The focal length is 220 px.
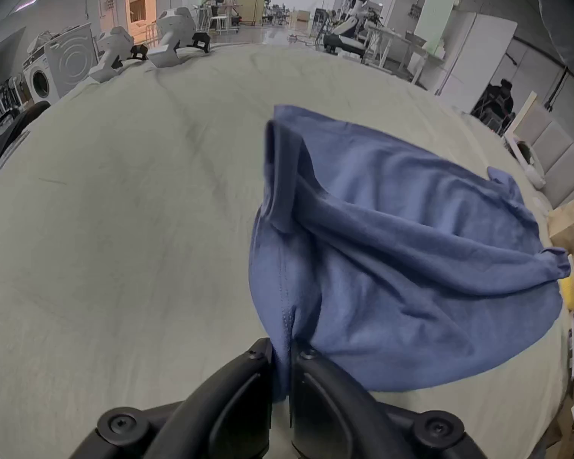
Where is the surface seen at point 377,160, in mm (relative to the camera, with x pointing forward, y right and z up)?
(228, 104, 80)

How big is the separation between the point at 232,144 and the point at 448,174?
0.306m

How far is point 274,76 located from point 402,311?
44.5 cm

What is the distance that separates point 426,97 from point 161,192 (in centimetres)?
82.7

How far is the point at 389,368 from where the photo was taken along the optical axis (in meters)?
0.116

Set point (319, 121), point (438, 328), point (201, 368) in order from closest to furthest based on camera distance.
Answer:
point (201, 368) → point (438, 328) → point (319, 121)

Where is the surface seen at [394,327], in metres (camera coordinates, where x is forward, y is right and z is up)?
(0.132, 0.078, -0.069)

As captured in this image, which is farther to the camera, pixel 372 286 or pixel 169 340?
pixel 372 286

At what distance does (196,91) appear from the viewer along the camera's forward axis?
289mm

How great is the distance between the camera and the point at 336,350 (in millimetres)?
120

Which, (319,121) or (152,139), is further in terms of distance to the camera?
(319,121)

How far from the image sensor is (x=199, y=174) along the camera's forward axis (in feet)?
0.600

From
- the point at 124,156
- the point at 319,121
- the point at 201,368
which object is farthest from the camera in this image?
the point at 319,121

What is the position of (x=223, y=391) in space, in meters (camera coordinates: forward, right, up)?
(0.057, -0.022, -0.055)

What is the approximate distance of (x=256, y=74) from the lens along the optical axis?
35.8cm

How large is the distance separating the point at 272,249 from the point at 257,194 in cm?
5.7

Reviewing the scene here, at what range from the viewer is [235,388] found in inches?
2.40

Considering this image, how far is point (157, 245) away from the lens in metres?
0.140

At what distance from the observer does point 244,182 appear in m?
0.184

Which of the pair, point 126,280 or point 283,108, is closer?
point 126,280

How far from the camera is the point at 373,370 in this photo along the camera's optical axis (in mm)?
115

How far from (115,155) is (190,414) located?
26.3 cm

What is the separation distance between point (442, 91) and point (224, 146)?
149.62 inches
